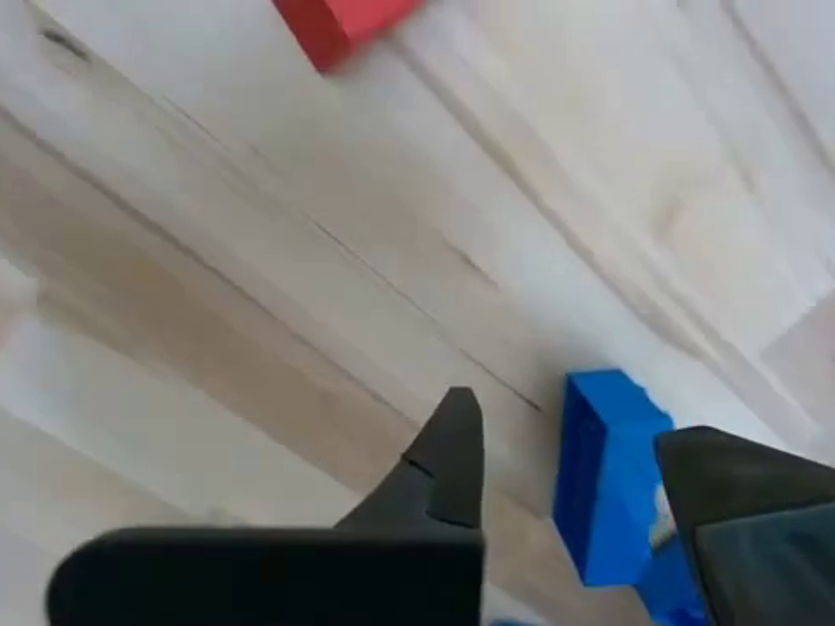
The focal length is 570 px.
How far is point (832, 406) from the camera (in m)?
0.204
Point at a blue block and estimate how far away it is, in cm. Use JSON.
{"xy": [606, 470], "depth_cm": 16.5}
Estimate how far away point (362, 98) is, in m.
0.146
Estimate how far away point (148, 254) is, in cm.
15.6
